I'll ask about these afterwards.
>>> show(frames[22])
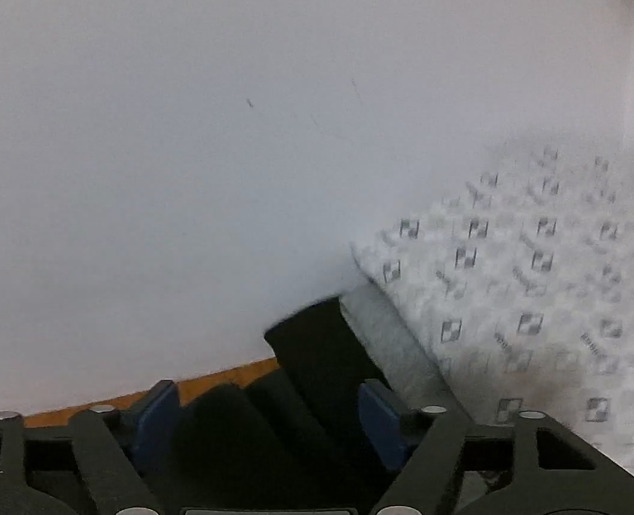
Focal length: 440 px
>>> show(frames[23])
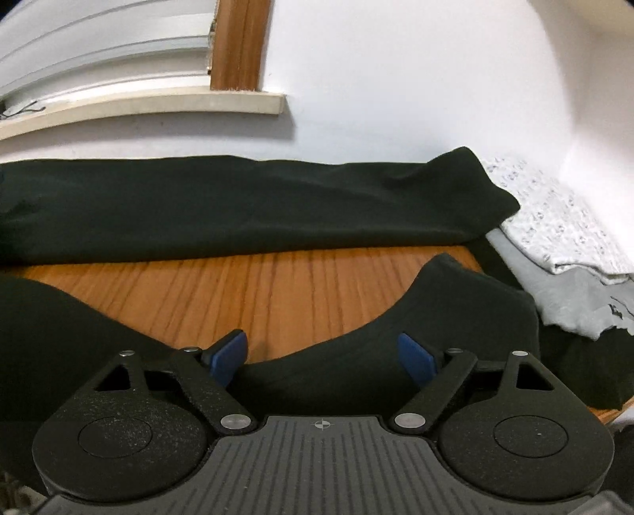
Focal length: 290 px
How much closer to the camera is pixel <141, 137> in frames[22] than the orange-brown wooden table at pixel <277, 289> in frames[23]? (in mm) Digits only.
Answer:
62
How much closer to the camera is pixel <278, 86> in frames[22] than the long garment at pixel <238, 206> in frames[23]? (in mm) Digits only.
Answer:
117
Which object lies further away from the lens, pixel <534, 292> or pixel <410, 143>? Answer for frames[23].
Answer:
pixel <410, 143>
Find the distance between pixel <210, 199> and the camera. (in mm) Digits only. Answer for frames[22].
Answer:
192
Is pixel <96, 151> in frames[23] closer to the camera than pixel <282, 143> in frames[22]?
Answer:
No
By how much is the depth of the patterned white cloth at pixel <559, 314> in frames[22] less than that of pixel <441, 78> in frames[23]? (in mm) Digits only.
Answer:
220
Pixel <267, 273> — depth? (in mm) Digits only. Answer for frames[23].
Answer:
244
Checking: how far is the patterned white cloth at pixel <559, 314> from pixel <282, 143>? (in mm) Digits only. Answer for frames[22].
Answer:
136
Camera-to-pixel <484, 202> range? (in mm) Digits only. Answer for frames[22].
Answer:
208
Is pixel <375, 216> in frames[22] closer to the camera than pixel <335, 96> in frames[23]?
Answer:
Yes
